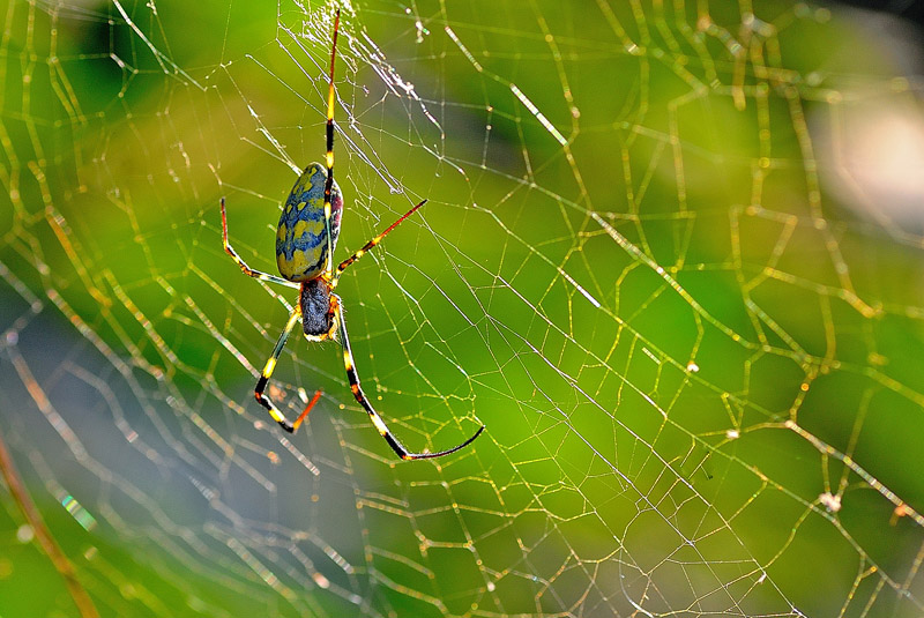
What depth does the camera see the spider at? Round it.
That's 21 centimeters.

What depth does the camera see pixel (561,522) at? Round it.
That's 21 centimeters.

What depth does the camera see pixel (843,162) at? Round it.
That's 23 centimeters.

What depth does the camera see pixel (881,518) at? Round it.
That's 21 centimeters.

What depth does the camera see pixel (519,210) at? Round it.
That's 21 centimeters.

